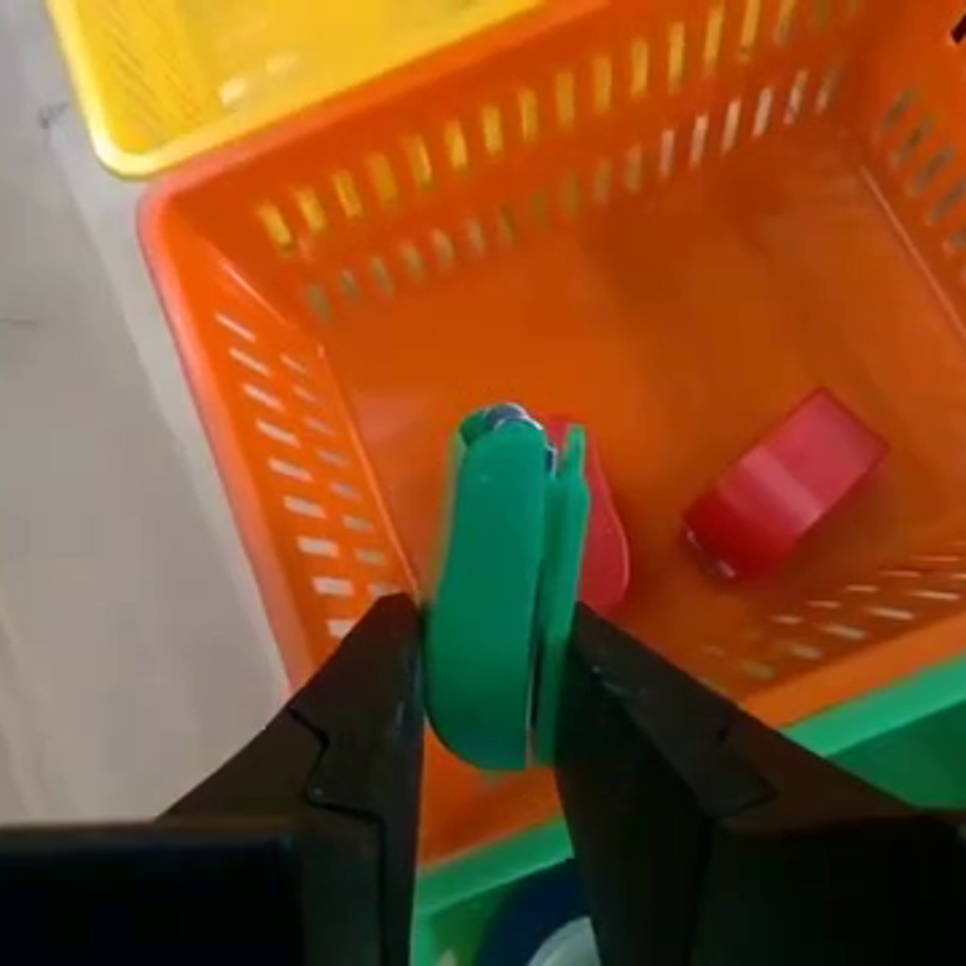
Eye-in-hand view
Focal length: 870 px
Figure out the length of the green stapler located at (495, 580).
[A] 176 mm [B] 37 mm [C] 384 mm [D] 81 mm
[B]
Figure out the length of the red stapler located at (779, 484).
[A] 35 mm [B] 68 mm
[A]
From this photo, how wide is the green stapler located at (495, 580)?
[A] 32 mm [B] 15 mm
[B]
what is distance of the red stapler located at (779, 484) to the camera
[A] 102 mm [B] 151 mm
[B]
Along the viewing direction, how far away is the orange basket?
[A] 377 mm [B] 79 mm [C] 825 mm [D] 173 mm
[D]
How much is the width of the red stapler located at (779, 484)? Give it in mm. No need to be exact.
17 mm
